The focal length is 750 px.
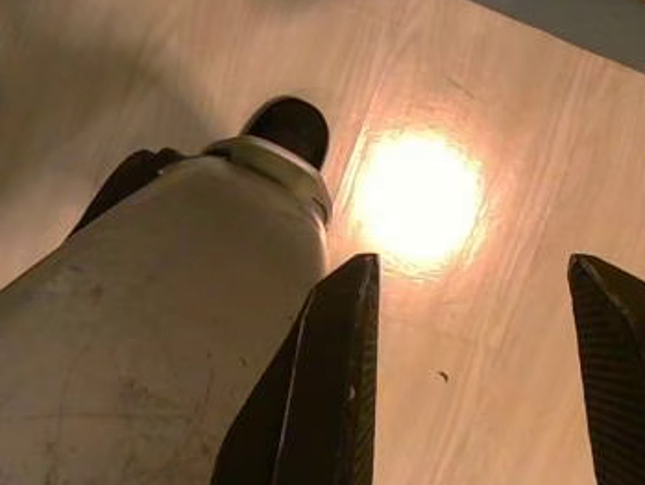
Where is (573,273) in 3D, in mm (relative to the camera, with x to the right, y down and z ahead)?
(37, 5, 108)

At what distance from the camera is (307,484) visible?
72 mm

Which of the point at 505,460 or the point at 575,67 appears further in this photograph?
the point at 505,460

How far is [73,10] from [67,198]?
149 millimetres

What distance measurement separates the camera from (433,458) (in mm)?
691

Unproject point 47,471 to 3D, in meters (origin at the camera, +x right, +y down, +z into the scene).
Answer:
(-0.036, 0.030, 0.106)

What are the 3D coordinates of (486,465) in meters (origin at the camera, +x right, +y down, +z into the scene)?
(0.152, 0.205, 0.695)

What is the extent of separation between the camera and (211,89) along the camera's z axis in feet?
2.00

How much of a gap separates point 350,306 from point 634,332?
0.110ft

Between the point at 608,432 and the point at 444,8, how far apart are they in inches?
21.66

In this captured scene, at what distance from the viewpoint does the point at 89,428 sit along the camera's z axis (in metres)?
0.11

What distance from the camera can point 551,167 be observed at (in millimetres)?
629

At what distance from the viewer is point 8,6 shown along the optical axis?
59.4 cm

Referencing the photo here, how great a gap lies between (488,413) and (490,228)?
0.566 ft

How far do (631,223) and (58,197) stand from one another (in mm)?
487

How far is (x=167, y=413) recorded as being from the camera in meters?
0.12

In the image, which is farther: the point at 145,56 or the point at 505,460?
the point at 505,460

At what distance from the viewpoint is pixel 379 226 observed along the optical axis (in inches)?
25.20

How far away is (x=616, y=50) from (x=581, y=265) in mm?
526

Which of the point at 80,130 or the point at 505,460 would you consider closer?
the point at 80,130

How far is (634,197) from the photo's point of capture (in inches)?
25.16
